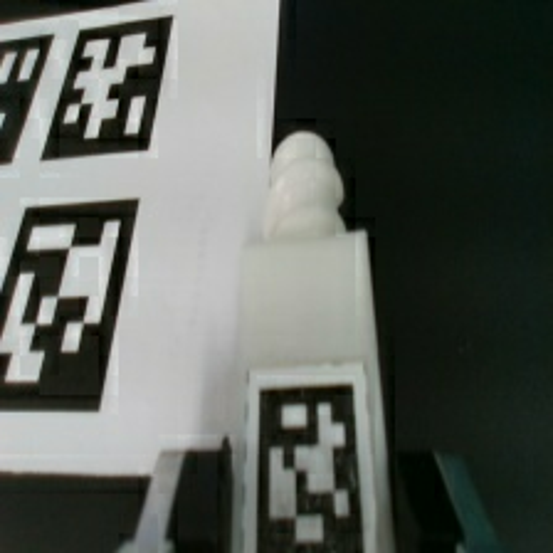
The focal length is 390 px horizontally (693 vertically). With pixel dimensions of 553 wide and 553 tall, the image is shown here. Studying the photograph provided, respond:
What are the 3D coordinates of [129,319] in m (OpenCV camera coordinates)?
(-0.050, 0.009, 0.130)

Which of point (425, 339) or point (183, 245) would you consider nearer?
point (425, 339)

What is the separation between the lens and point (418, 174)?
0.14m

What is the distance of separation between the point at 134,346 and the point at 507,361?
0.11m

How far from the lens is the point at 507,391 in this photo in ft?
0.35

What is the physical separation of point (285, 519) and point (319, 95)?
10.5 cm

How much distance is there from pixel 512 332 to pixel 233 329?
8.2 cm

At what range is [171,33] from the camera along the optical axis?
178 mm

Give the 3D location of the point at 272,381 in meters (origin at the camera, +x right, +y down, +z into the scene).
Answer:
(-0.002, 0.012, 0.079)

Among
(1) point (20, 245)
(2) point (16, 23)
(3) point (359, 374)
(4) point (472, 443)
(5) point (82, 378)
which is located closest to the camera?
(3) point (359, 374)

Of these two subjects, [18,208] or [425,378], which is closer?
[425,378]

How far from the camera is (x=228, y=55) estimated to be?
0.17 m

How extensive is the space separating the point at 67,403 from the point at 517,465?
0.425 feet

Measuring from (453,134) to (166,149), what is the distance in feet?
0.35

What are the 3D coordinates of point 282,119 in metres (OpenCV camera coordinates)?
(0.001, -0.033, 0.151)

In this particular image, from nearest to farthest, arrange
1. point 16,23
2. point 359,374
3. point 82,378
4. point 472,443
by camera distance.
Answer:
1. point 359,374
2. point 472,443
3. point 82,378
4. point 16,23

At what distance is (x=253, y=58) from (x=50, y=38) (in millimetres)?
103

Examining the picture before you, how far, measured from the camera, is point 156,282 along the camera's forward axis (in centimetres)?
13.4

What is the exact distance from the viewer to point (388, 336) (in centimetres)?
11.6

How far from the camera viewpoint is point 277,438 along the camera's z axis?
7.6 centimetres

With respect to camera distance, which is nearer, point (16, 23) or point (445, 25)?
point (445, 25)

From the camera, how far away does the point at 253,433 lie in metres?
0.08

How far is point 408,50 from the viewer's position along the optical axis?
15.5 cm
